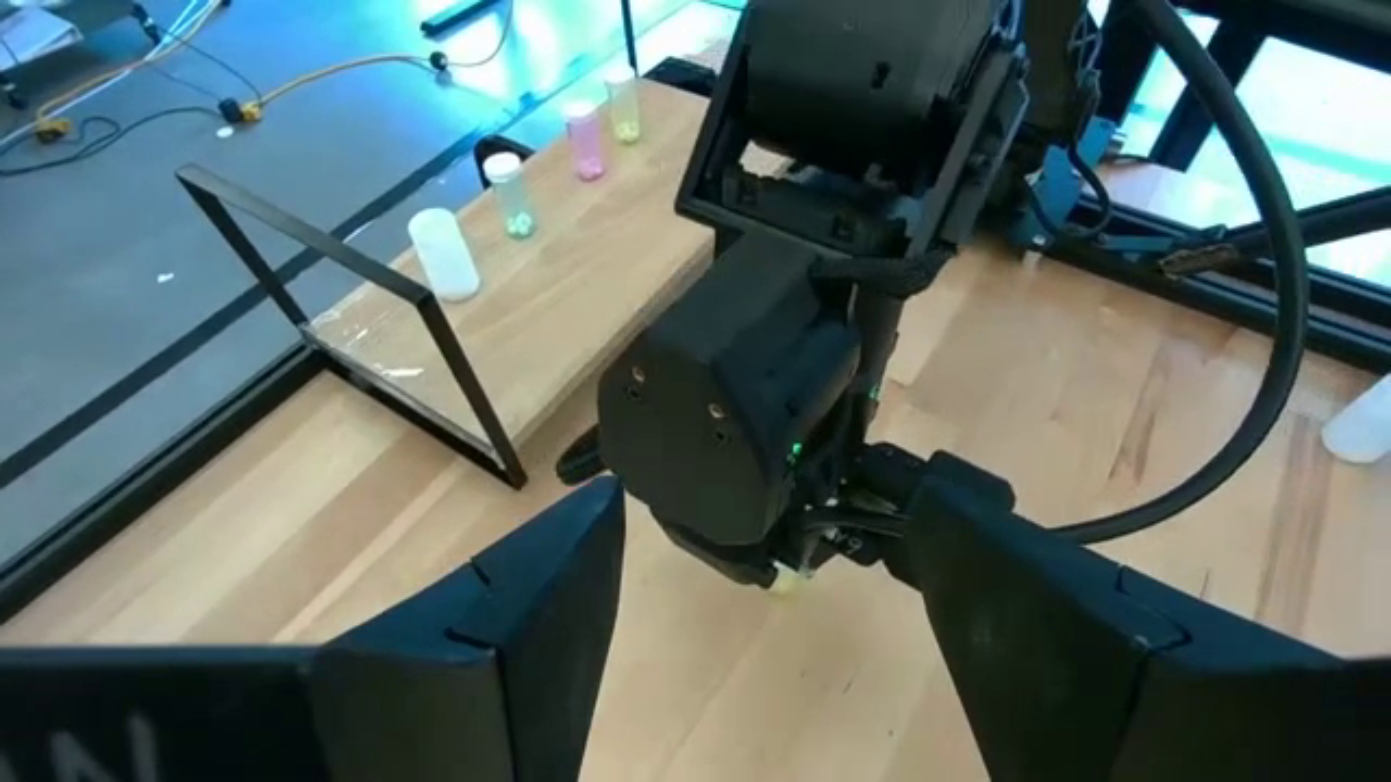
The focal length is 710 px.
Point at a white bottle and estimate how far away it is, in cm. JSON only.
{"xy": [437, 237], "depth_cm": 47.6}
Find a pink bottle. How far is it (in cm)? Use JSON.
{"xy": [581, 111], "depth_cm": 56.7}
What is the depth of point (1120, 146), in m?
0.656
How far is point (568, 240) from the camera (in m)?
0.550
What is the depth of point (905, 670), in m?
0.389
